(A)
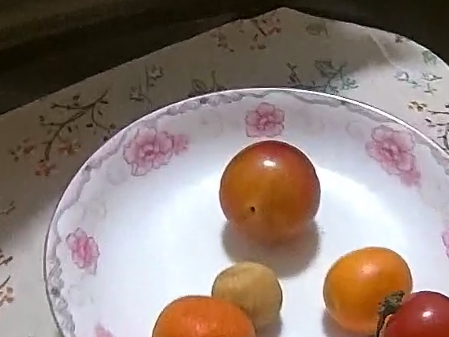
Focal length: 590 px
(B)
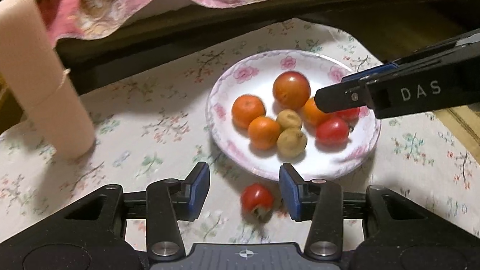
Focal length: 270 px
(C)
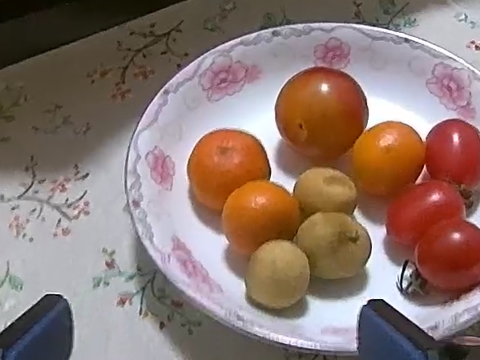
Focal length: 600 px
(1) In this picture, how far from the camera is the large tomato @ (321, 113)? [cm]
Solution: Approximately 25.4 centimeters.
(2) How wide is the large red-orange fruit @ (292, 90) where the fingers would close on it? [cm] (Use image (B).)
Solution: Approximately 4.1 centimeters.
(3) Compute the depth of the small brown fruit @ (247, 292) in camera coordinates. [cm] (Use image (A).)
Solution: Approximately 21.5 centimeters.
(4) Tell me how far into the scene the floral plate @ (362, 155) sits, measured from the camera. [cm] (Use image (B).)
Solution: Approximately 22.4 centimeters.
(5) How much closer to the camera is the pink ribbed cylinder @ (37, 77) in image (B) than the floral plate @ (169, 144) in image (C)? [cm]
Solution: 8.8 centimeters.
